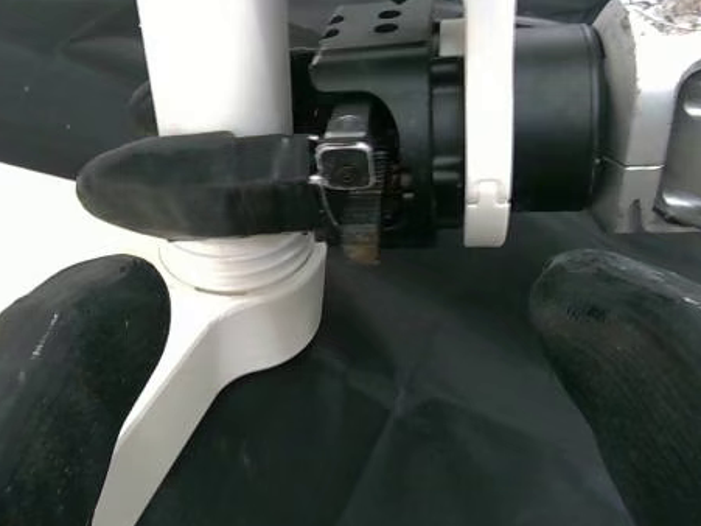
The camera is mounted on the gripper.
* **camera range to pixel column 462, row 462:** 0.205 meters.
* **deeper object, pixel column 241, row 464 vs pixel column 366, row 123:** Pixel column 241, row 464.
* **depth margin pixel column 274, row 523 over pixel column 491, row 2:** 0.064 meters.
* **measured depth of pixel column 648, row 61:** 0.130 meters.
